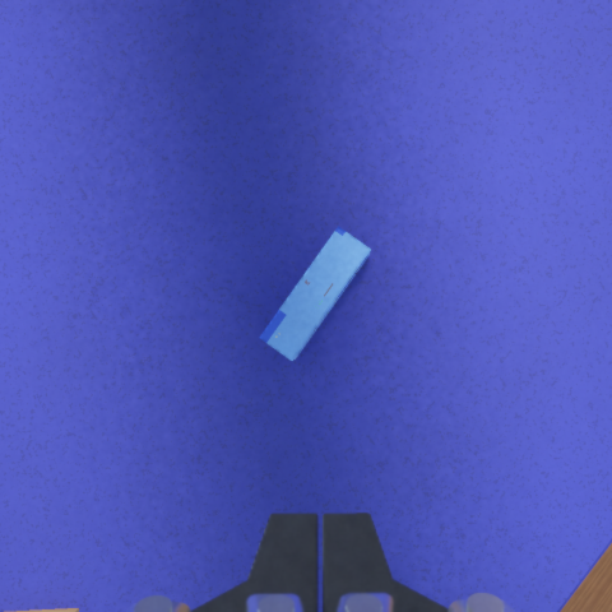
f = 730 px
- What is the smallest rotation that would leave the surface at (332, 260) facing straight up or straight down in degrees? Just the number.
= 0
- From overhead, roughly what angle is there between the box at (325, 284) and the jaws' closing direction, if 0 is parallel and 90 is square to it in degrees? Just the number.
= 55
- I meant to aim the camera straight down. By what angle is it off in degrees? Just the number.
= 3
